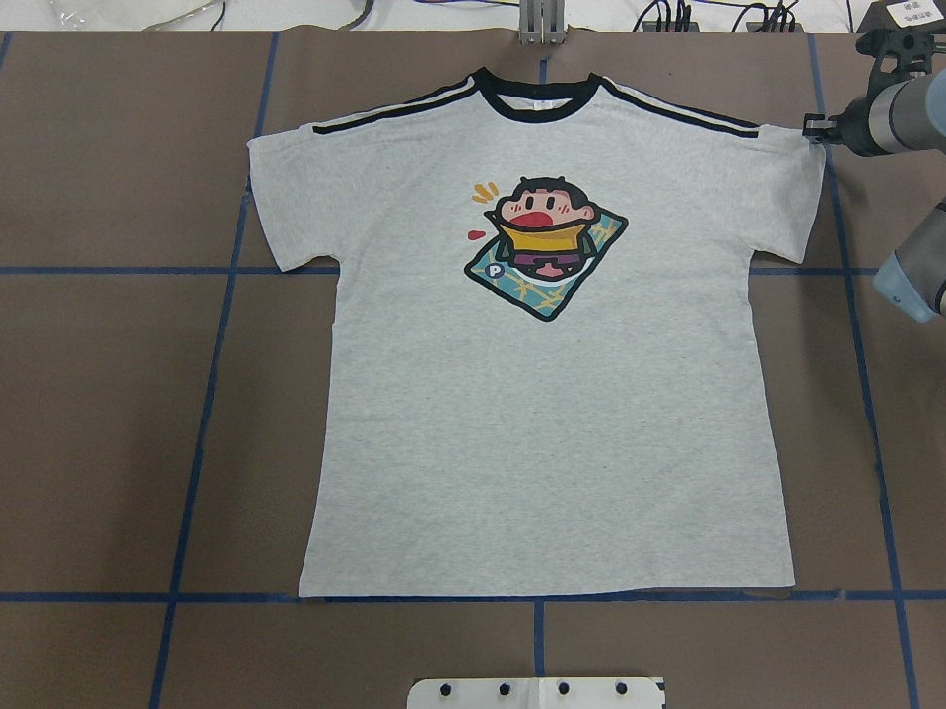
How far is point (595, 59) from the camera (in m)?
1.023
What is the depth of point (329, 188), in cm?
93.3
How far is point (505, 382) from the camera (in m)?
0.841
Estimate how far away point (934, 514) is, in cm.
79.2
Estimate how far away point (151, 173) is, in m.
0.940
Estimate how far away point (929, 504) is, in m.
0.794
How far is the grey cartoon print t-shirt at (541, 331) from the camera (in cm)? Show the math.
Edges: (329, 337), (753, 325)
Real size ≈ 53.0 cm
Size in the image = √((753 - 329)² + (337 - 325)²) = 424 px
Focal length ≈ 690 px
Depth = focal length × real size / size in the image = 690 × 53.0 / 424 = 86.2 cm
